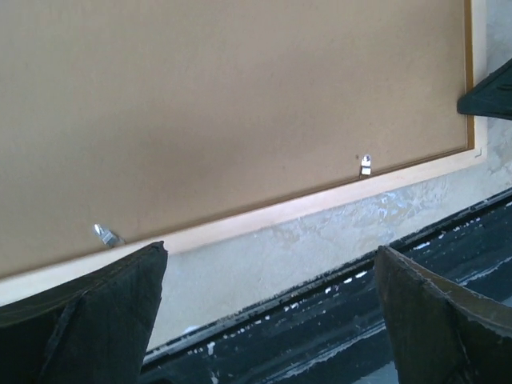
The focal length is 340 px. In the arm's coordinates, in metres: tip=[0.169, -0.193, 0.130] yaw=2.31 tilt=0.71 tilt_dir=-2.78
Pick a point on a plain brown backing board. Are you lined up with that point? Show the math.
Plain brown backing board: pixel (150, 116)
Spot straight below the gripper: (230, 199)
Gap right in the picture ≈ -0.051 m
Gap up in the picture ≈ 0.059 m
Picture right, in the arm's axes = (cos(yaw), sin(yaw)) = (cos(2.31), sin(2.31)) = (-0.674, 0.739)
Picture up, in the arm's axes = (-sin(yaw), cos(yaw)) = (-0.739, -0.674)
Move = gap right · picture right + gap up · picture up = -0.051 · (-0.674, 0.739) + 0.059 · (-0.739, -0.674) = (-0.009, -0.077) m
Goal = tip + move = (0.169, -0.193) + (-0.009, -0.077) = (0.160, -0.270) m
Length of the move = √((-0.009)² + (-0.077)²) = 0.078 m
Lined up (within 0.02 m)? 0.078 ≥ 0.02, so no
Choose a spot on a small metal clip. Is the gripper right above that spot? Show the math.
Small metal clip: pixel (110, 239)
Spot straight below the gripper: (230, 199)
Gap right in the picture ≈ -0.082 m
Gap up in the picture ≈ -0.024 m
Picture right, in the arm's axes = (cos(yaw), sin(yaw)) = (cos(2.31), sin(2.31)) = (-0.674, 0.739)
Picture up, in the arm's axes = (-sin(yaw), cos(yaw)) = (-0.739, -0.674)
Move = gap right · picture right + gap up · picture up = -0.082 · (-0.674, 0.739) + (-0.024) · (-0.739, -0.674) = (0.073, -0.044) m
Goal = tip + move = (0.169, -0.193) + (0.073, -0.044) = (0.242, -0.237) m
Length of the move = √(0.073² + (-0.044)²) = 0.085 m
Lined up (within 0.02 m)? 0.085 ≥ 0.02, so no
